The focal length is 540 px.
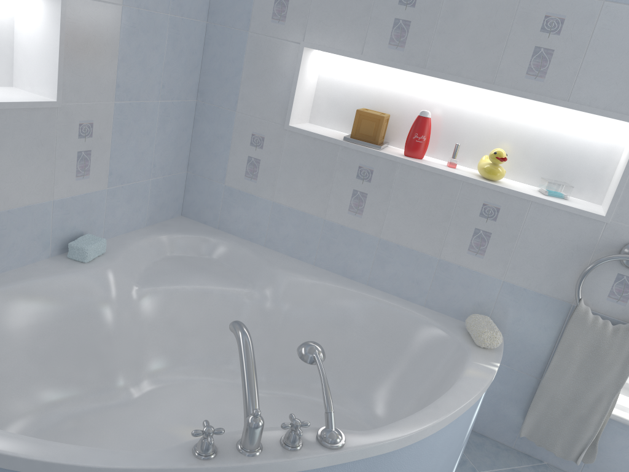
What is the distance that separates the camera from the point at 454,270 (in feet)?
7.02

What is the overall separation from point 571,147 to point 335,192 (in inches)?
36.2

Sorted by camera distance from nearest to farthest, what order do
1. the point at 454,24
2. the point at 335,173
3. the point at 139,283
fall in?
the point at 454,24 < the point at 139,283 < the point at 335,173

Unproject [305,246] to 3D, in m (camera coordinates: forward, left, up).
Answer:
(2.39, 0.04, -0.05)

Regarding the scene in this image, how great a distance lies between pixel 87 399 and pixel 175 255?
716 millimetres

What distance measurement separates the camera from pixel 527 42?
185 cm

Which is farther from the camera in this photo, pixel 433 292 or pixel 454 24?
pixel 433 292

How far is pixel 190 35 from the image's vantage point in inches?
88.9

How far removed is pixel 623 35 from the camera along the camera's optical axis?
1738 millimetres

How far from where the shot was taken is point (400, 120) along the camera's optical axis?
2.28m

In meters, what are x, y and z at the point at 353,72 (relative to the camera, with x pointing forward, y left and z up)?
(2.31, -0.17, 0.69)

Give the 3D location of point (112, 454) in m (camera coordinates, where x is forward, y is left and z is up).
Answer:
(1.18, 0.44, -0.47)

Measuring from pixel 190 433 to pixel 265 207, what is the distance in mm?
995

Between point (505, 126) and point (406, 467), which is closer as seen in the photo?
point (406, 467)

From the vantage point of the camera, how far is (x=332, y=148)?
7.31 feet

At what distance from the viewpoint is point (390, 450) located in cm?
143

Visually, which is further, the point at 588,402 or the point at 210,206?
the point at 210,206

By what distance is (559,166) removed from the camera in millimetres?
2077

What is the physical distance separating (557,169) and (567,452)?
1065 millimetres

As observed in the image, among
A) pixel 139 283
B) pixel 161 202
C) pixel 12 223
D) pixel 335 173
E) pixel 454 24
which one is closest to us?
pixel 12 223

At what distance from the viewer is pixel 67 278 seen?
6.17ft

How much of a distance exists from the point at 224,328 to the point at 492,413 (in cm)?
114

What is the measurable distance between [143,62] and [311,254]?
40.4 inches
